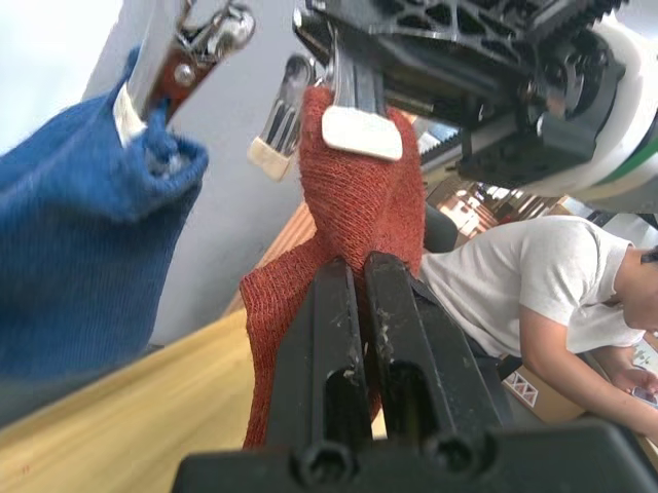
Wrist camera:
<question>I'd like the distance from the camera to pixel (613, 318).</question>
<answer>87.4 cm</answer>
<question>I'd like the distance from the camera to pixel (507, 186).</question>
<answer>16.0 cm</answer>
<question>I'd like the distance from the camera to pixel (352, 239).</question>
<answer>9.7 cm</answer>
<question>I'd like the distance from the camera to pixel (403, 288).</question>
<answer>7.9 cm</answer>
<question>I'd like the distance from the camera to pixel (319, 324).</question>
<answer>7.3 cm</answer>
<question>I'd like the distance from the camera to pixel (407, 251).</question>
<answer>11.5 cm</answer>
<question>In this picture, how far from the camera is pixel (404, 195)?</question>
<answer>11.1 cm</answer>
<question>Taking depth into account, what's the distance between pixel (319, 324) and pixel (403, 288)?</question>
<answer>1.8 cm</answer>
